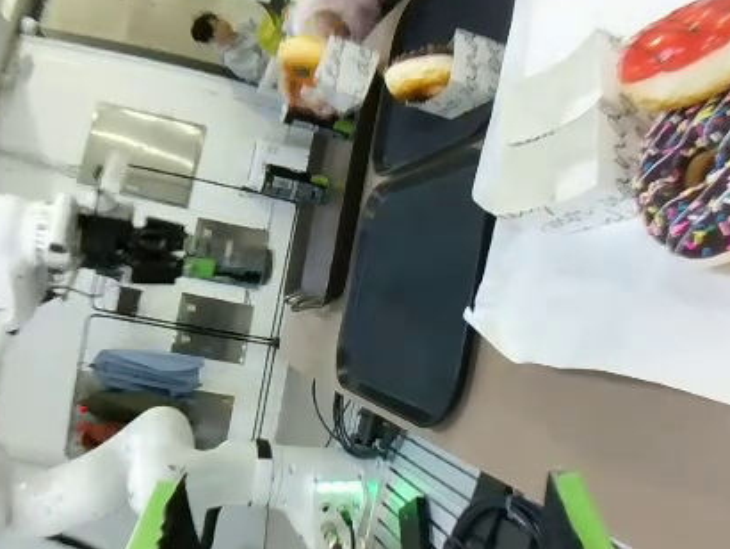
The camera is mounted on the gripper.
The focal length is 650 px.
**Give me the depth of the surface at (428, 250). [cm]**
65.9cm

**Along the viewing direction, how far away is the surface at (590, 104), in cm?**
36.3cm

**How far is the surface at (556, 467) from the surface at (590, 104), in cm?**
23.3cm

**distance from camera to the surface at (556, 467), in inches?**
15.8in

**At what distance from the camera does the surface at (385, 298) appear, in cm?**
73.9cm

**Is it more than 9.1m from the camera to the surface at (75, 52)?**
no

